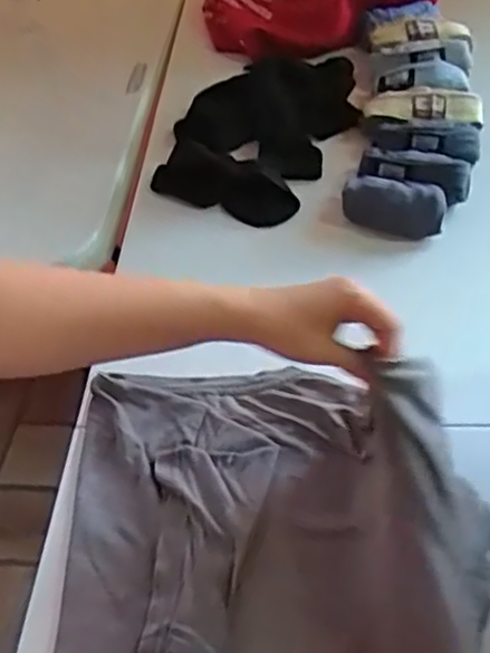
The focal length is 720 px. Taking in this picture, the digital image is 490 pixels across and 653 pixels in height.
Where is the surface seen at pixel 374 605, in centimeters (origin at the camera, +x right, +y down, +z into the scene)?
(9.0, 19.3, 49.8)

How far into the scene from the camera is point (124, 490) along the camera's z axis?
564 mm

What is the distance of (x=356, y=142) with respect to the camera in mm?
845

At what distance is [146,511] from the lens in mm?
549

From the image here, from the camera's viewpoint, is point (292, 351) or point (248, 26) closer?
point (292, 351)

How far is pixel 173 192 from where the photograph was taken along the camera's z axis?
802 millimetres

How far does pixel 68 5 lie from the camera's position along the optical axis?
1115 mm

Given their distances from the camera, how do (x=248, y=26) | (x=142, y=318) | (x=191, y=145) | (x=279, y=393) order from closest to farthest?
1. (x=142, y=318)
2. (x=279, y=393)
3. (x=191, y=145)
4. (x=248, y=26)

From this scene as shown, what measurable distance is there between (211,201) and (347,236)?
0.155 m

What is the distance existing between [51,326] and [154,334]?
6.3 cm

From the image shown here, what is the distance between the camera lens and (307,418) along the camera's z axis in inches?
23.28

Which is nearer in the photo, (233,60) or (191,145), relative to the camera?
(191,145)

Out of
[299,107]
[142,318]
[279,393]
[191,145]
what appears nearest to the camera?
[142,318]

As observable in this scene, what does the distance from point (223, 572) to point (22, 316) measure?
0.230 metres

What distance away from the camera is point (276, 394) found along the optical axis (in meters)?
0.609

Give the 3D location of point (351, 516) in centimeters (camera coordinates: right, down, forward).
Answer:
(7.8, 13.9, 52.8)

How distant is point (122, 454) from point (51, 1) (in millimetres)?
797

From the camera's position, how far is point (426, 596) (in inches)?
19.41

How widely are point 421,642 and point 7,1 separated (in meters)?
1.048

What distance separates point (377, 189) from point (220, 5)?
1.592 ft

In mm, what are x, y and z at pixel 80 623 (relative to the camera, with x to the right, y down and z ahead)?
(-111, 202, 493)

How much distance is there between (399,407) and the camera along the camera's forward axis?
464 millimetres
